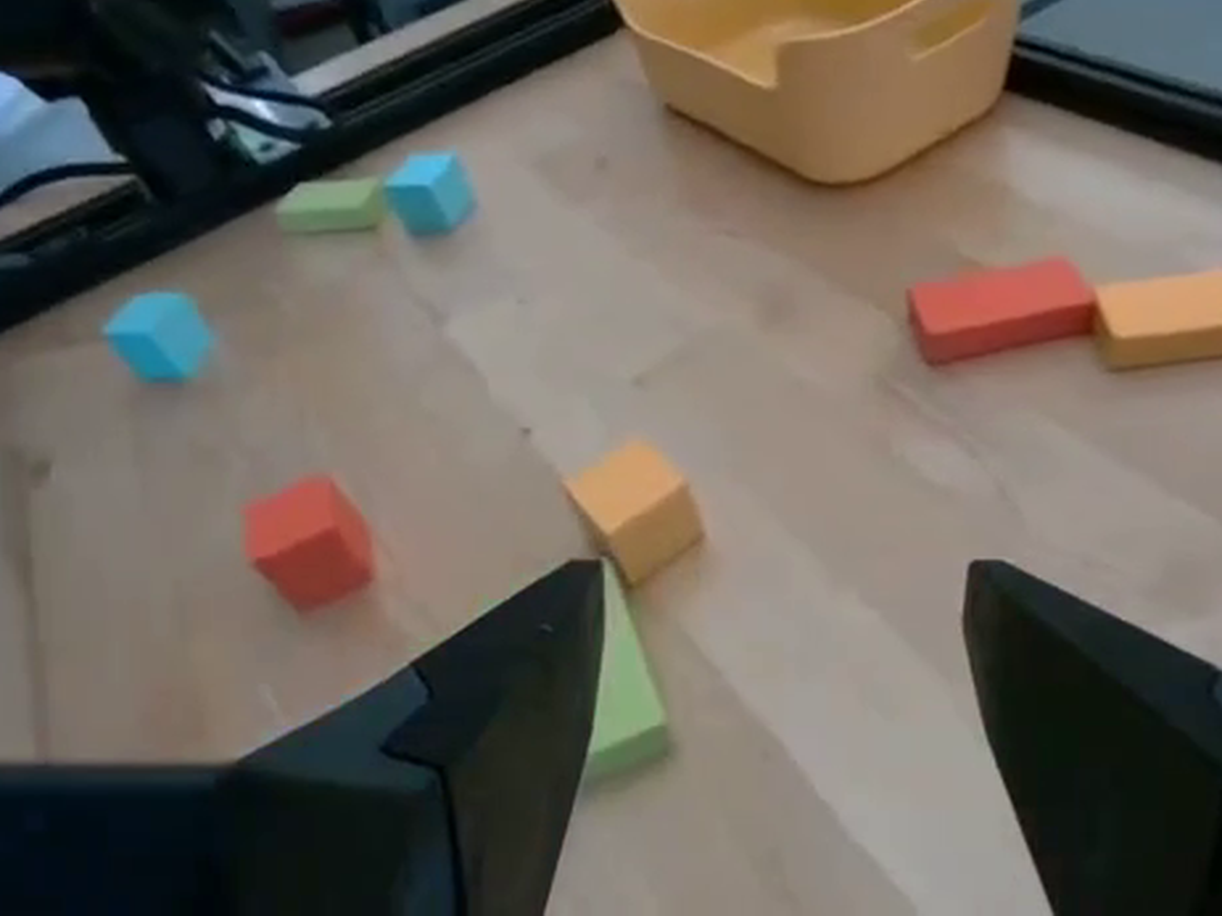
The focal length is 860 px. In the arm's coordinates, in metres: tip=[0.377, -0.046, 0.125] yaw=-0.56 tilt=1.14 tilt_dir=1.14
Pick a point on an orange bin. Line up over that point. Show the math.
Orange bin: at (837, 62)
Going straight down, the gripper lands at: (898, 899)
Offset right in the picture: about 0.027 m (as if seen from straight overhead; perspective puts the point's pixel left of the landing spot)
Offset up in the picture: about 0.288 m
Picture right, in the arm's axes = (cos(yaw), sin(yaw)) = (cos(-0.56), sin(-0.56)) = (0.847, -0.531)
Picture up, in the arm's axes = (-sin(yaw), cos(yaw)) = (0.531, 0.847)
Move = offset right * picture right + offset up * picture up = 0.027 * (0.847, -0.531) + 0.288 * (0.531, 0.847) = (0.176, 0.230) m
New position = tip + move = (0.377, -0.046) + (0.176, 0.230) = (0.553, 0.184) m
Length of the move = sqrt(0.176^2 + 0.230^2) = 0.290 m
Lined up to begin with (within 0.02 m)? 0.290 >= 0.02, so no
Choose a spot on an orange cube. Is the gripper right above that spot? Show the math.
Orange cube: at (304, 523)
Going straight down, the gripper lands at: (898, 899)
Offset right in the picture: about -0.173 m
Offset up in the picture: about 0.114 m
Picture right, in the arm's axes = (cos(yaw), sin(yaw)) = (cos(-0.56), sin(-0.56)) = (0.847, -0.531)
Picture up, in the arm's axes = (-sin(yaw), cos(yaw)) = (0.531, 0.847)
Move = offset right * picture right + offset up * picture up = -0.173 * (0.847, -0.531) + 0.114 * (0.531, 0.847) = (-0.086, 0.188) m
New position = tip + move = (0.377, -0.046) + (-0.086, 0.188) = (0.291, 0.142) m
Length of the move = sqrt((-0.086)^2 + 0.188^2) = 0.207 m
Lined up (within 0.02 m)? 0.207 >= 0.02, so no
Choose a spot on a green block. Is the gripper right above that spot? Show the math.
Green block: at (325, 204)
Going straight down, the gripper lands at: (898, 899)
Offset right in the picture: about -0.252 m
Offset up in the picture: about 0.355 m
Picture right, in the arm's axes = (cos(yaw), sin(yaw)) = (cos(-0.56), sin(-0.56)) = (0.847, -0.531)
Picture up, in the arm's axes = (-sin(yaw), cos(yaw)) = (0.531, 0.847)
Move = offset right * picture right + offset up * picture up = -0.252 * (0.847, -0.531) + 0.355 * (0.531, 0.847) = (-0.025, 0.434) m
New position = tip + move = (0.377, -0.046) + (-0.025, 0.434) = (0.352, 0.388) m
Length of the move = sqrt((-0.025)^2 + 0.434^2) = 0.435 m
Lined up (within 0.02 m)? 0.435 >= 0.02, so no
